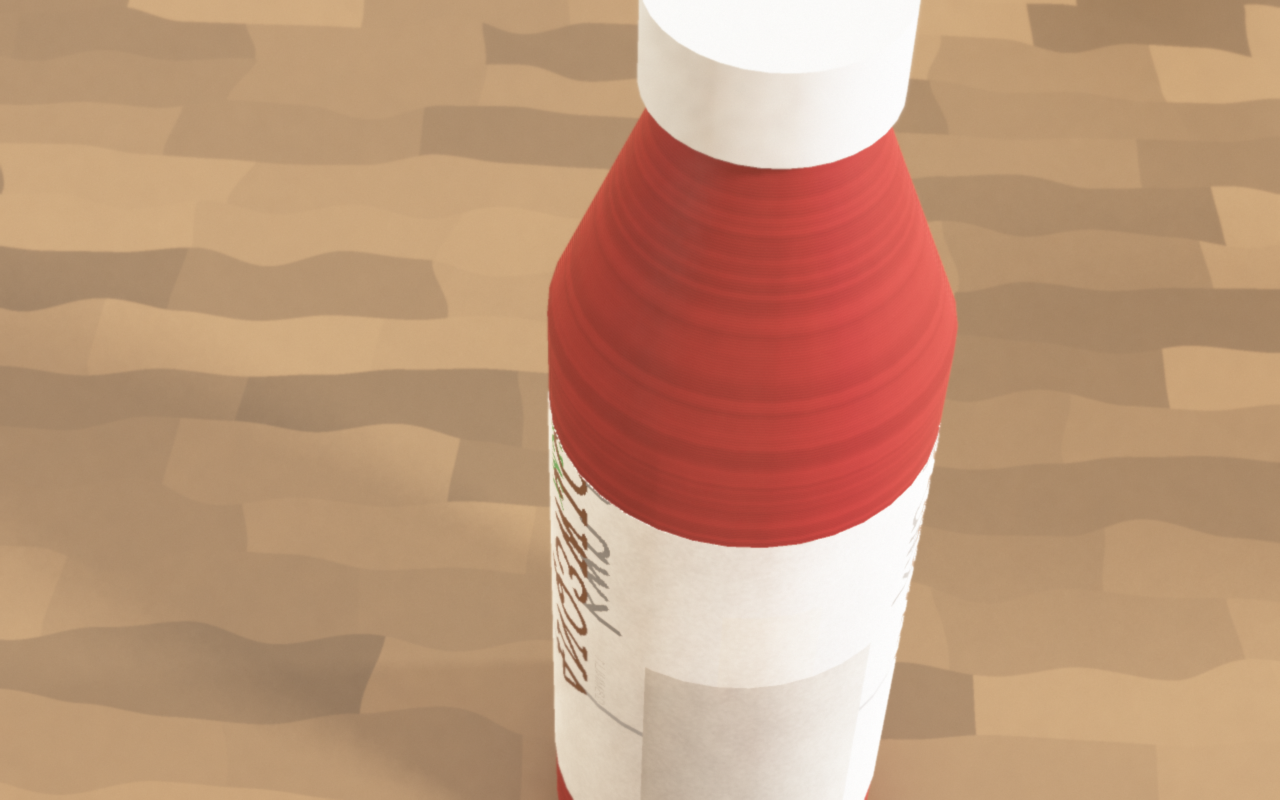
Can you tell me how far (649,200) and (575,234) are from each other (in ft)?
0.078

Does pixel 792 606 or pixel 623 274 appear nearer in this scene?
pixel 623 274

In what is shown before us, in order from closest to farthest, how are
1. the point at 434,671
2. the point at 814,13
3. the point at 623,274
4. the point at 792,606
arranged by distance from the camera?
1. the point at 814,13
2. the point at 623,274
3. the point at 792,606
4. the point at 434,671

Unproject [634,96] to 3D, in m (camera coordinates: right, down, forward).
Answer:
(-0.001, -0.067, 0.458)

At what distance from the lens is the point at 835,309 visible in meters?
0.233

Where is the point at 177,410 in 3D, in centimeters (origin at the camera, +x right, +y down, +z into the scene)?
(-8.8, 0.2, 39.4)

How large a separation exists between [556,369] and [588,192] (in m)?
0.187

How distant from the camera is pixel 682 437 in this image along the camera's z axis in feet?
0.789

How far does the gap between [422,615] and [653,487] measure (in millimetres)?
124

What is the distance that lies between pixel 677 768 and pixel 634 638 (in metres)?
0.028

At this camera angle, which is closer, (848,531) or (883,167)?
(883,167)

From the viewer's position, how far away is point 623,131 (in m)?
0.450

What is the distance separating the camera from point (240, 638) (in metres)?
0.359

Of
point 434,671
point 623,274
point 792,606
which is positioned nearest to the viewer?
point 623,274

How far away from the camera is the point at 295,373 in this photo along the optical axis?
0.401 meters

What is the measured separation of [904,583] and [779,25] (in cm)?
9.4

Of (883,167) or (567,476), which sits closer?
(883,167)

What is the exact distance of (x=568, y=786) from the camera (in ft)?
1.057

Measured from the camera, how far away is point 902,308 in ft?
0.786

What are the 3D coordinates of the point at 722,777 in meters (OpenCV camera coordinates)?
(0.012, 0.053, 0.292)

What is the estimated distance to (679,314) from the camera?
0.769 feet

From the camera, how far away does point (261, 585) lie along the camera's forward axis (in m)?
0.367

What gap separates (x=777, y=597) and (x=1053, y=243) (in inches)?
7.51
